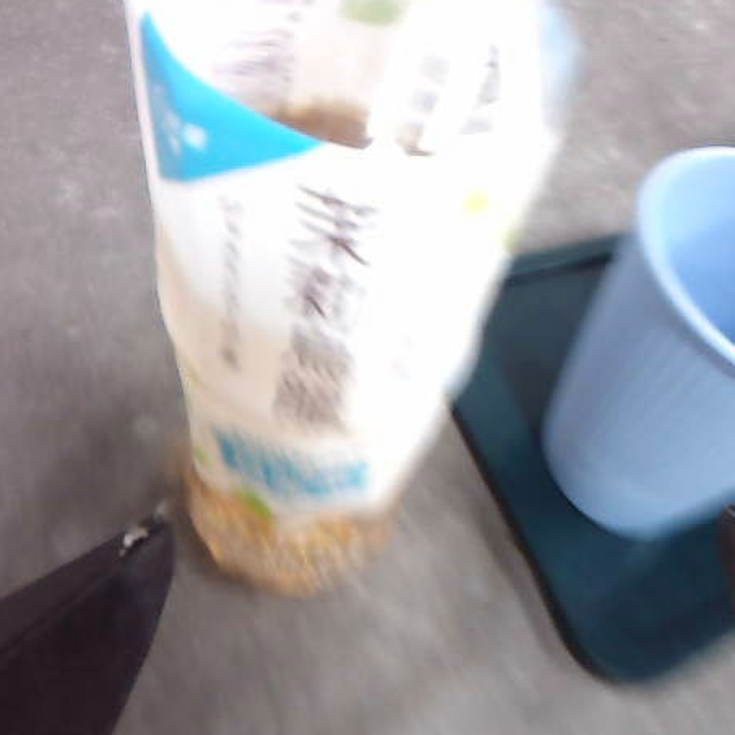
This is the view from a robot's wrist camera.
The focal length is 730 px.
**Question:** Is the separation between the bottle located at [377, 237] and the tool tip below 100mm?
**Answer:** Yes.

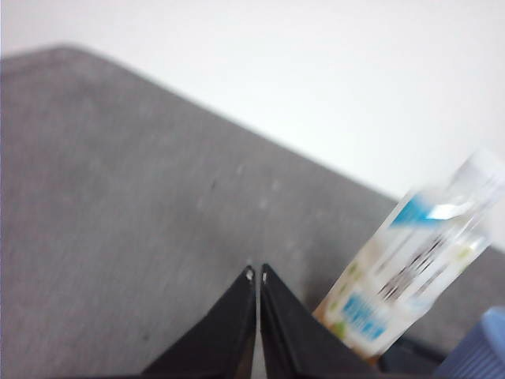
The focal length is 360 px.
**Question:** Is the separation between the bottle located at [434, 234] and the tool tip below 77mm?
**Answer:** No.

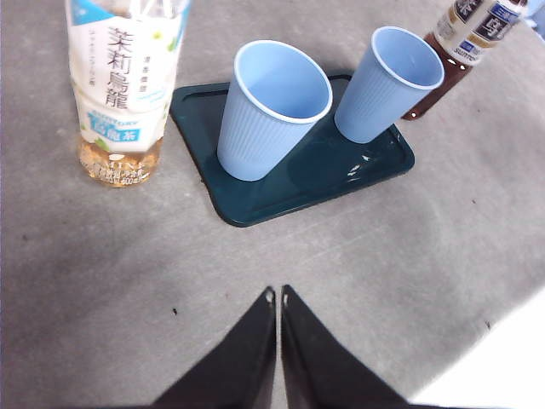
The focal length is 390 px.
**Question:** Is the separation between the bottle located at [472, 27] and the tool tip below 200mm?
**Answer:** No.

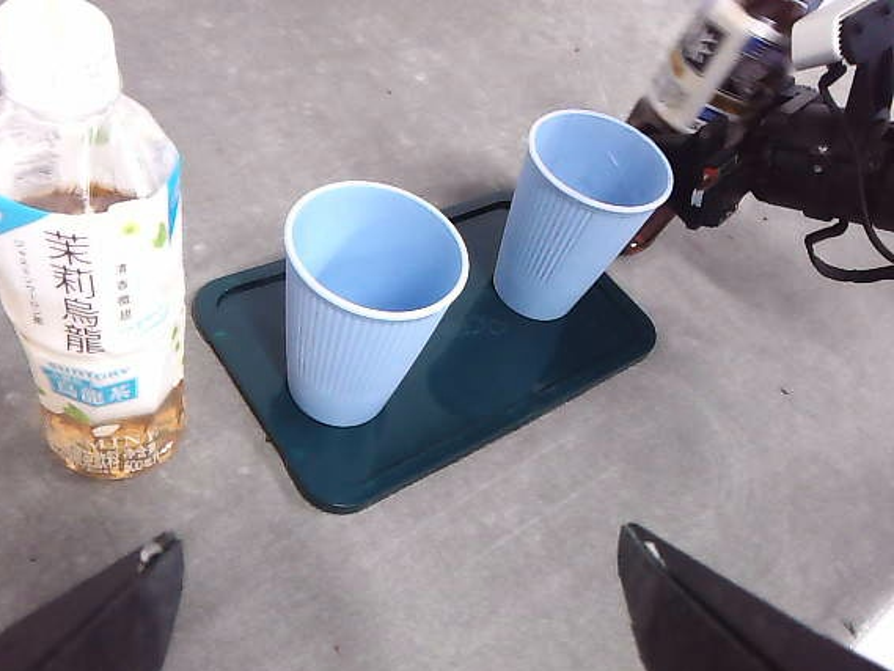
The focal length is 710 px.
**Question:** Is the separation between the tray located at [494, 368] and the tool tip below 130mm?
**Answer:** No.

